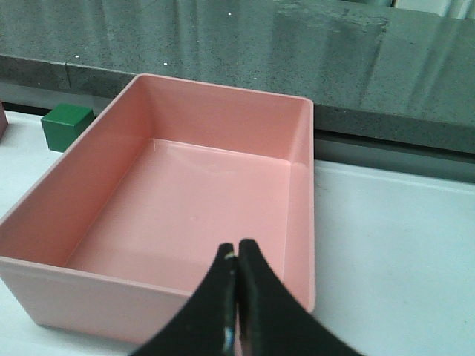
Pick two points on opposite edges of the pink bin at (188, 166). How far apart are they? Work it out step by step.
Real span ~ 25.3 cm
Opposite edges: (12, 209), (313, 206)
Apparent span = sqrt((313 - 12)**2 + (209 - 206)**2) = 301 px
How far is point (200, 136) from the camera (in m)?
0.54
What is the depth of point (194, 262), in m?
0.38
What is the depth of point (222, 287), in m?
0.09
